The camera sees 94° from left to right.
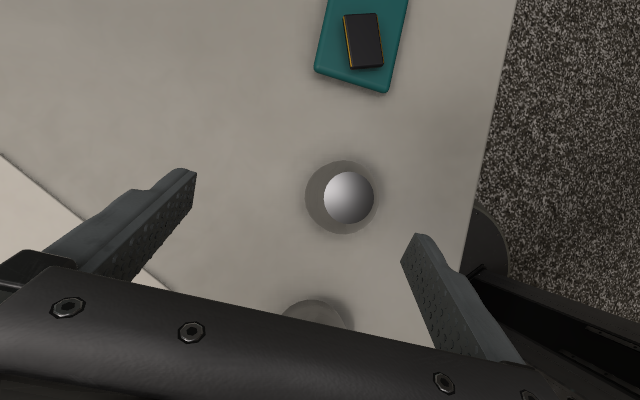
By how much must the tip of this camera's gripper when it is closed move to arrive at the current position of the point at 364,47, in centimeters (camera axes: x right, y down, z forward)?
(5.9, -18.9, 20.0)

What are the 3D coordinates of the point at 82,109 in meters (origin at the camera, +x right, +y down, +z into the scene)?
(-0.258, -0.098, 0.326)

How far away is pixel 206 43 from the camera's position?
0.35 m

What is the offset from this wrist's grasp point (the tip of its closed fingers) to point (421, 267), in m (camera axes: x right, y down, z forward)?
(0.054, 0.021, -0.012)

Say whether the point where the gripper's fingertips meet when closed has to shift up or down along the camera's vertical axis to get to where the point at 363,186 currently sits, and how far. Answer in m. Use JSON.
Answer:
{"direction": "up", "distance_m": 0.026}

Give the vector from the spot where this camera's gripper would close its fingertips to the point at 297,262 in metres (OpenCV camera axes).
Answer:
(-0.021, 0.069, 0.227)

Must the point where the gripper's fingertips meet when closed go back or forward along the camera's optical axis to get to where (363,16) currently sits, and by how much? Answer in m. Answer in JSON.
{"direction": "forward", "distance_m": 0.198}

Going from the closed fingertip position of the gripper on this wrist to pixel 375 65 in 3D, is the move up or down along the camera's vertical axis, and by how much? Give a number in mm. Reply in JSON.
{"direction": "up", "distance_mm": 170}

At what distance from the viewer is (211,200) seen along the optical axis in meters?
0.36

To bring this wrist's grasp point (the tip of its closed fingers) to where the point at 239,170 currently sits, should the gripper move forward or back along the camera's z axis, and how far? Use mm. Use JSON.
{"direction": "forward", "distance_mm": 209}

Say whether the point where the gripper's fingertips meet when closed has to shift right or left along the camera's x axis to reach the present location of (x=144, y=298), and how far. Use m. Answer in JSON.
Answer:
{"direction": "left", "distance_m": 0.026}

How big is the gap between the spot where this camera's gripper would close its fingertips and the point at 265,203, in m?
0.23

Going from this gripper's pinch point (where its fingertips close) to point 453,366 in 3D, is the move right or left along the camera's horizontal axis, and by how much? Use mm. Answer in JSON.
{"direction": "right", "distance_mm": 36}

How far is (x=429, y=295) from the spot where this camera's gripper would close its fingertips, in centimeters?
6.6

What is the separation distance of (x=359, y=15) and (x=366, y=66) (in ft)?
0.19

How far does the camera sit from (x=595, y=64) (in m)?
1.43

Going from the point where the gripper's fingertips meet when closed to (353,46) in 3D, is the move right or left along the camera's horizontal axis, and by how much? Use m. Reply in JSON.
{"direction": "right", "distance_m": 0.046}

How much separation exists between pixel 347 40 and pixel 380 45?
41mm

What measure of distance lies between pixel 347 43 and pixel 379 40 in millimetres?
40

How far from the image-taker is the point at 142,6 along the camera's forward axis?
1.098ft
